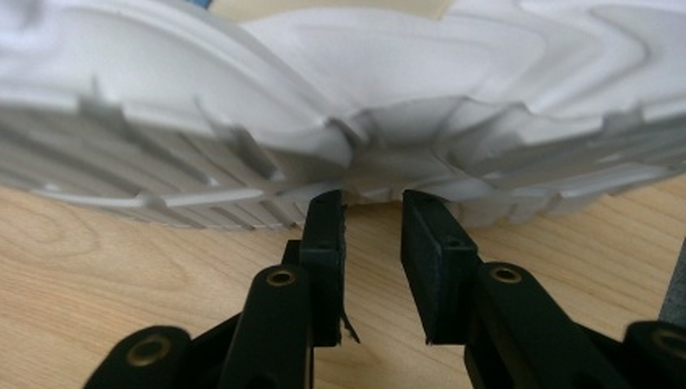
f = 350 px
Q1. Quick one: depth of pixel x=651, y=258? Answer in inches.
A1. Roughly 5.7 inches from the viewpoint.

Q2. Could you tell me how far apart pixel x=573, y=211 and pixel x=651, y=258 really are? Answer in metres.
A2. I'd say 0.039 metres.

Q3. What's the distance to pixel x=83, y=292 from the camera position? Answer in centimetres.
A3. The camera is 13.1 centimetres from pixel x=83, y=292.

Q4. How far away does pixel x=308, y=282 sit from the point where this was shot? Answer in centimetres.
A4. Approximately 6.7 centimetres.

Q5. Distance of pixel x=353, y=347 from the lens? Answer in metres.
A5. Its depth is about 0.136 metres.

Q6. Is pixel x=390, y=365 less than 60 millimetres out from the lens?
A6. no

